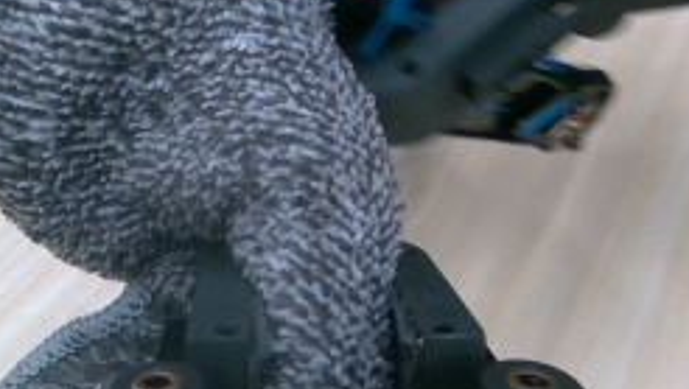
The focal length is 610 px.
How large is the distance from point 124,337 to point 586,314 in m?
0.19

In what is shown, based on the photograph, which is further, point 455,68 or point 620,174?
point 620,174

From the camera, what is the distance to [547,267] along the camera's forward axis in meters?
0.25

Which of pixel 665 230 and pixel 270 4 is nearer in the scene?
pixel 270 4

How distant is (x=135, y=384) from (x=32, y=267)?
0.469 feet

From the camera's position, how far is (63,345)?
3.94 inches

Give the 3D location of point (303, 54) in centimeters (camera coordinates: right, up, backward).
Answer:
(-0.6, 2.1, -9.3)

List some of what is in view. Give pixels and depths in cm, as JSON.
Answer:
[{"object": "cloth", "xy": [194, 149], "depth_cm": 9.1}]

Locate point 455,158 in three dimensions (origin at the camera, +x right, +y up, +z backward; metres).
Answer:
(0.045, 0.015, -0.266)

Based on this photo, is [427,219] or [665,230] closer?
[427,219]

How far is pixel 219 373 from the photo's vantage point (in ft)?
0.24

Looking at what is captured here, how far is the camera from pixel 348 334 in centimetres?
8.2

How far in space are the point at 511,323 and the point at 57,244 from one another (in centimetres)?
17.3

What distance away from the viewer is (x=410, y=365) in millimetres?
77

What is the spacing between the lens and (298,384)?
0.256ft

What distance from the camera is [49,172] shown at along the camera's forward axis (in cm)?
9.0

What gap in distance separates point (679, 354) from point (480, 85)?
17.8 centimetres

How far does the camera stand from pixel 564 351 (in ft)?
0.75
